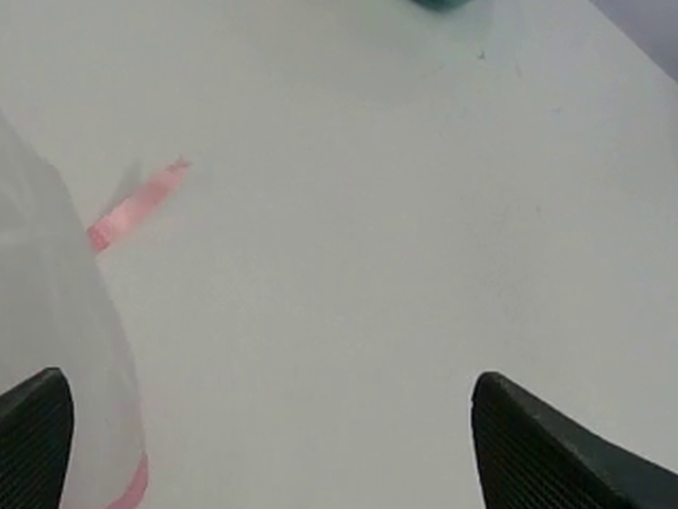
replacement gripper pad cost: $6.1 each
**How far into the scene is the spot at <520, 5>, counting from the camera? A rough figure will do.**
68 cm

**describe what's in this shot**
A white surface seen between two dark ridged gripper fingers, with a translucent whitish item with pink parts on the left and a bit of something dark teal at the top edge.

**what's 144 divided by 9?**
144 divided by 9 is 16.

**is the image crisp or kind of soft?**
It's fairly soft and blurry, with little fine detail.

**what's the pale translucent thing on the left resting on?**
It's resting on a white surface.

**What distance is the short pink ribbon located at <136, 201> from the camera at? A rough figure will do.**
33 cm

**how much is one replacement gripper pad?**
One replacement gripper pad costs $6.1.

